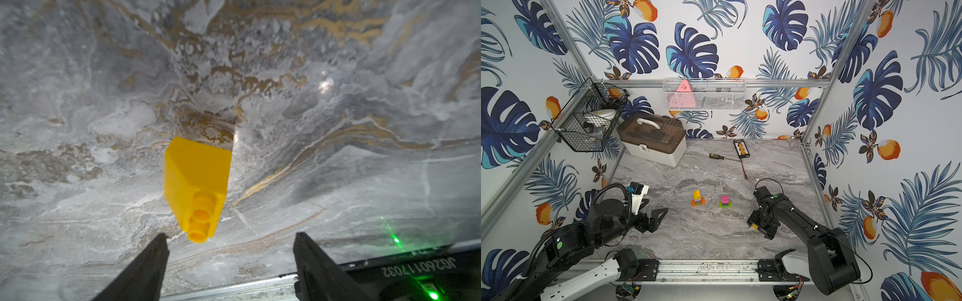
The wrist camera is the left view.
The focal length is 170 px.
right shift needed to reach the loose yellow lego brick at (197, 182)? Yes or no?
No

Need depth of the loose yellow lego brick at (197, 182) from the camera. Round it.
About 7 centimetres

